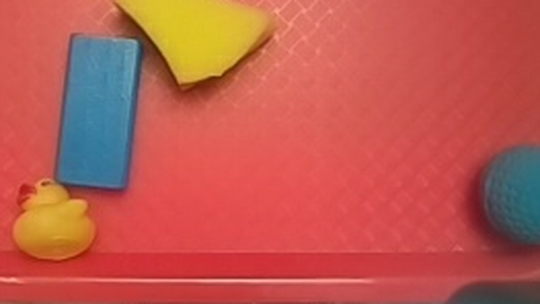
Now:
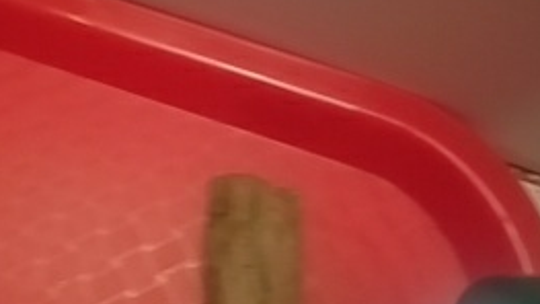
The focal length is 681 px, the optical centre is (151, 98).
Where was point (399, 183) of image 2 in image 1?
out of view
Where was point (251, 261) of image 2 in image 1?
out of view
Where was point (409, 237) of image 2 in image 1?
out of view
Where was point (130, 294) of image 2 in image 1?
out of view
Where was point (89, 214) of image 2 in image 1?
out of view
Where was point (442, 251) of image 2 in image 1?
out of view
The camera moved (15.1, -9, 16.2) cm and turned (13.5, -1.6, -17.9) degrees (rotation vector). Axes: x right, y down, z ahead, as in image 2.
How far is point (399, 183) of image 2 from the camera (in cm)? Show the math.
Same point in image 1: out of view, so can't triangulate
Depth: about 18.2 cm
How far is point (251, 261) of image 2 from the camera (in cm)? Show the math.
Same point in image 1: out of view, so can't triangulate
Depth: about 16.3 cm
